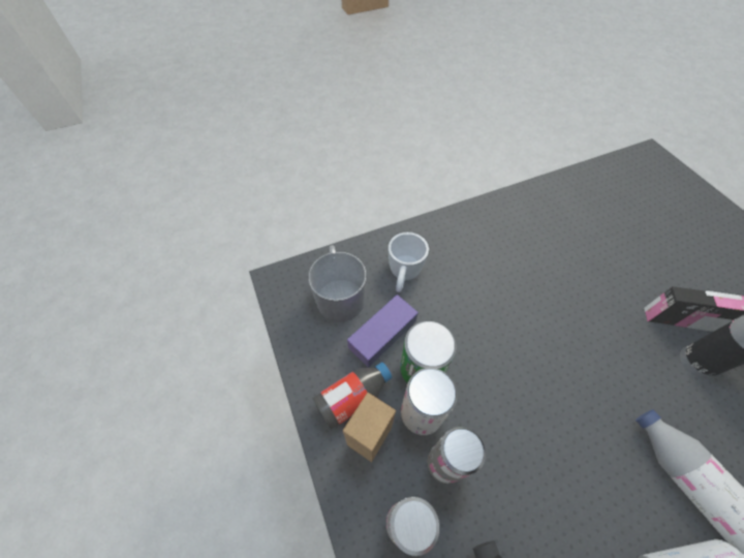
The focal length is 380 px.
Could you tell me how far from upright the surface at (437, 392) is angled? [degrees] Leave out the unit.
90
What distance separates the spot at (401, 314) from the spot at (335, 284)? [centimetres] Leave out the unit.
14.9
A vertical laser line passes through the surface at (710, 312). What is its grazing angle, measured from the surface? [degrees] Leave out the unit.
0
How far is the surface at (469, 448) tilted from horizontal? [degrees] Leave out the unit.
0
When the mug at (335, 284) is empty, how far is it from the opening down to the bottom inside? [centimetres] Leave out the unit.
8.4
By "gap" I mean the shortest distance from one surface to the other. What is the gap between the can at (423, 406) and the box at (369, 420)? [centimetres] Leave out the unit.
2.0
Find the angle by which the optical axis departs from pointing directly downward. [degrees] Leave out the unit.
32
